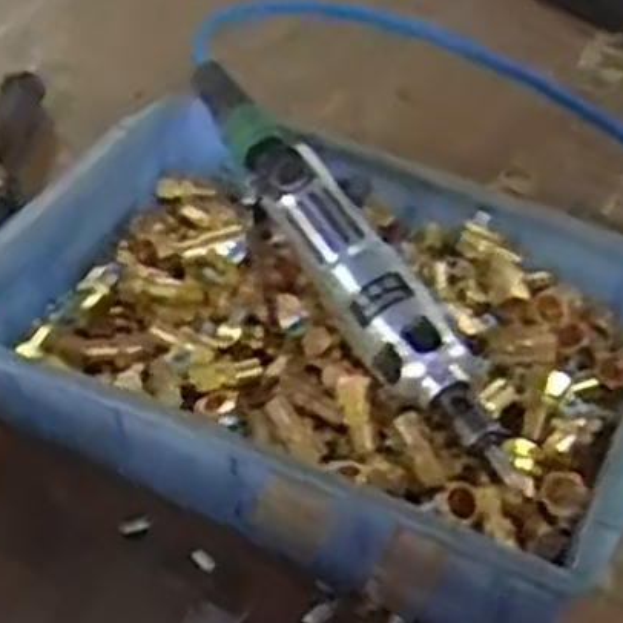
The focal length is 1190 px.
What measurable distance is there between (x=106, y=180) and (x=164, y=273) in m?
0.070

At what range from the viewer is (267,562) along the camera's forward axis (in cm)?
52.1

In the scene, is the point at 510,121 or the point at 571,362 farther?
the point at 510,121

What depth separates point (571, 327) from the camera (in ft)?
1.797

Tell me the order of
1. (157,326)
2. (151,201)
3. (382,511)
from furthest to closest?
(151,201)
(157,326)
(382,511)

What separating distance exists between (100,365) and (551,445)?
206 mm

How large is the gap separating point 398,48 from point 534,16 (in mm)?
225

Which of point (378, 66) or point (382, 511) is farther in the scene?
point (378, 66)

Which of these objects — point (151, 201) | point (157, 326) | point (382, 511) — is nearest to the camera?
point (382, 511)

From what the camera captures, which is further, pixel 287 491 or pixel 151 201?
pixel 151 201

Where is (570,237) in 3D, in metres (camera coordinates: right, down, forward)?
(0.124, -0.036, 0.583)

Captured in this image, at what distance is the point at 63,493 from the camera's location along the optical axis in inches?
21.44

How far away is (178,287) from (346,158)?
4.37 inches

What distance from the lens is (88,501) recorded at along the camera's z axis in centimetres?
54.1

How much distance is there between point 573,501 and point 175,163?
0.293 metres

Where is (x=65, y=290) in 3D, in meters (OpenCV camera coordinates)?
(-0.122, -0.010, 0.581)

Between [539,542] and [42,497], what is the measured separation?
0.729 feet

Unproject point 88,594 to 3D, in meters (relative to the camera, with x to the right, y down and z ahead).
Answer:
(-0.095, 0.121, 0.506)

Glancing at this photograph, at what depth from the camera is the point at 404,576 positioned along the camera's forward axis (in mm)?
485

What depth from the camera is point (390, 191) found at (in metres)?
0.604

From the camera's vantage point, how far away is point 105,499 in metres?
0.540

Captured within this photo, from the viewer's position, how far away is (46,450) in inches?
21.92

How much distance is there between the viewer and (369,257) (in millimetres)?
536
